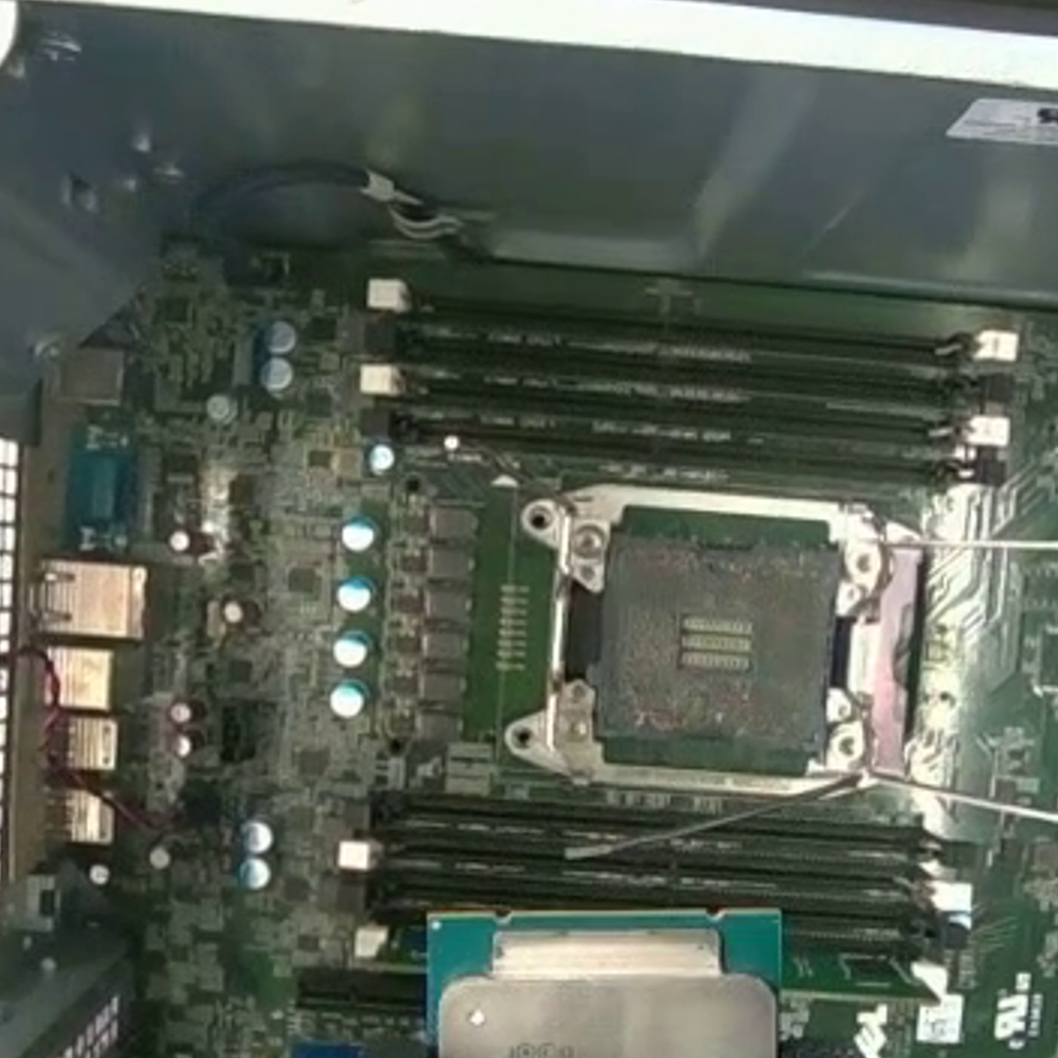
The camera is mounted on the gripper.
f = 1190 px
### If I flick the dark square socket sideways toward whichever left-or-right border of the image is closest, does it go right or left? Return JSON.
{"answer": "right"}

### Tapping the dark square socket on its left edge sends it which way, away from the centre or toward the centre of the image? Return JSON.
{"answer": "away from the centre"}

